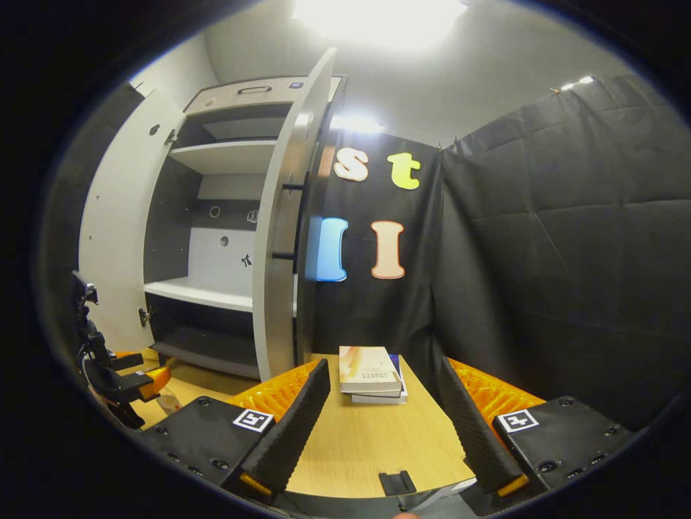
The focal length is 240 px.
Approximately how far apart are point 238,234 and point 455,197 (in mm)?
1041

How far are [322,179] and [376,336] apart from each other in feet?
2.809

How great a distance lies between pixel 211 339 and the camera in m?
0.644

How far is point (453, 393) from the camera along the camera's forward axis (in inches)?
3.86

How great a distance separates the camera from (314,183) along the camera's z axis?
484 mm

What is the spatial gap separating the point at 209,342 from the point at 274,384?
2.300 ft

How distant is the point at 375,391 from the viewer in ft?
1.858

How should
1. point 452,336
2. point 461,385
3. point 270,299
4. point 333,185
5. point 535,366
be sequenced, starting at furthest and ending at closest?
point 333,185 > point 452,336 > point 535,366 > point 270,299 > point 461,385

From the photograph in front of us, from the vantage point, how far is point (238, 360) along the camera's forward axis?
0.557 meters

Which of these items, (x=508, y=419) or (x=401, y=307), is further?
(x=401, y=307)

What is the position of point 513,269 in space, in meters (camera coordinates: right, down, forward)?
(0.610, 0.038, 0.673)

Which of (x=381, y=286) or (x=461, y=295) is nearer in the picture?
(x=461, y=295)

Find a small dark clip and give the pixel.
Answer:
(395, 481)

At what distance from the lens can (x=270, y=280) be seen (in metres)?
0.282

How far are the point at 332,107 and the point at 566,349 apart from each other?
105.4 cm

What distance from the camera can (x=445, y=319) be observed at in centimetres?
98.2

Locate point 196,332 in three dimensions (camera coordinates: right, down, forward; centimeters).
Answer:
(-55.7, 28.8, 67.2)

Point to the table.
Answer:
(355, 440)

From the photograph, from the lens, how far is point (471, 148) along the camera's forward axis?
37.23 inches
